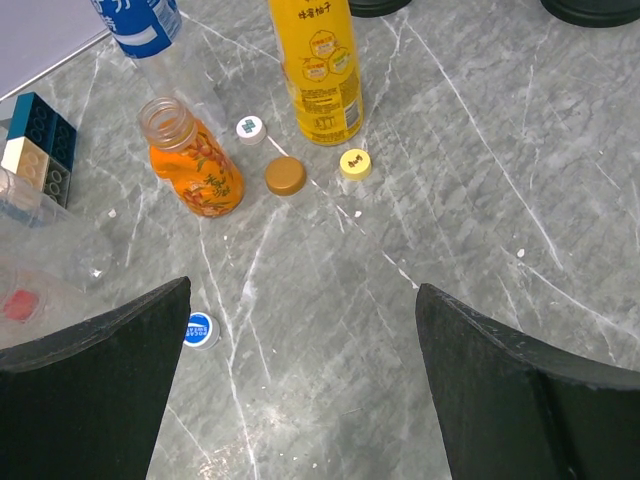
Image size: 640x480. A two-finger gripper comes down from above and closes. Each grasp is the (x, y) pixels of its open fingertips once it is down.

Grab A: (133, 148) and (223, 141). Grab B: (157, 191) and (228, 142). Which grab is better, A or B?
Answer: A

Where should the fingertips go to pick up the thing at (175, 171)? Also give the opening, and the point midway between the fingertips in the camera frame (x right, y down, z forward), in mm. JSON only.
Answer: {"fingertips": [[128, 168], [227, 123]], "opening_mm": 89, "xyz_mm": [-116, -80, 321]}

